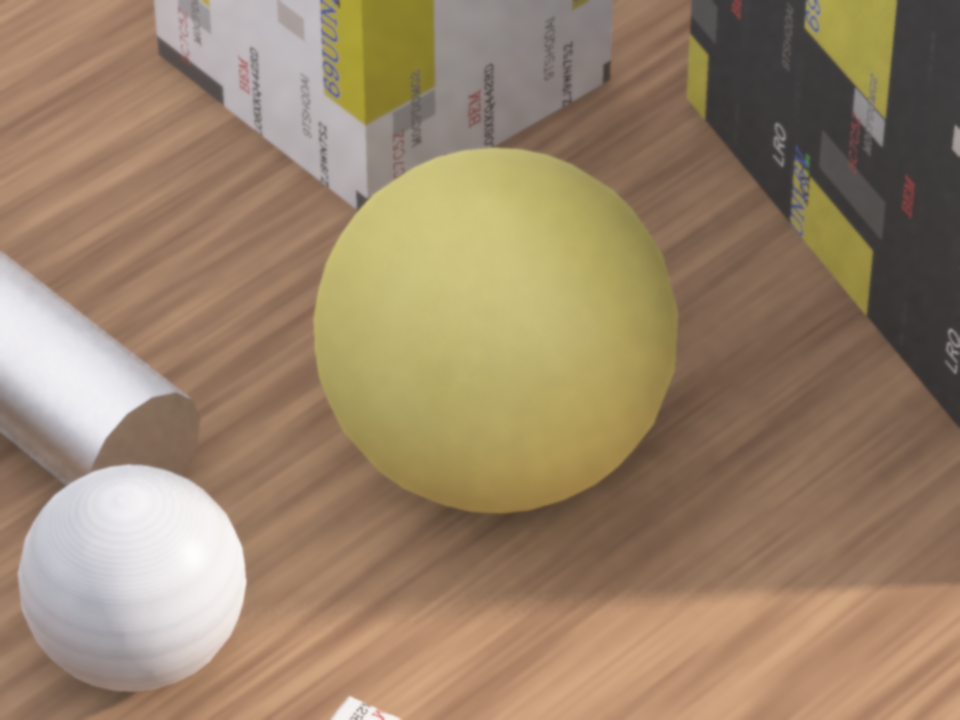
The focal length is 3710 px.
What is the true 3D distance from the spot at x=565, y=145 to the ball @ x=131, y=578? Roughly is fine.
Answer: 18 centimetres
Tell me how much more distant the spot at x=769, y=46 is than the ball @ x=131, y=578. Roughly is fine.
Answer: 10 centimetres
From the camera's point of view, is the spot at x=565, y=145 or the spot at x=543, y=174 farther away?
Answer: the spot at x=565, y=145
The spot at x=452, y=146 from the spot at x=199, y=308, distance? Roughly is fine.
Answer: 6 centimetres
What's the length of the vector from the spot at x=492, y=519 to the spot at x=82, y=396? Roughly is fine.
Answer: 8 centimetres
What distance separates the spot at x=452, y=146 from the camera? Roughly is fine.
Answer: 76 centimetres
How far back from the lens is the spot at x=82, y=396? Roughly is fine.
Answer: 68 centimetres
Depth to the spot at x=492, y=519, please. Roughly is fine.
Answer: 69 centimetres
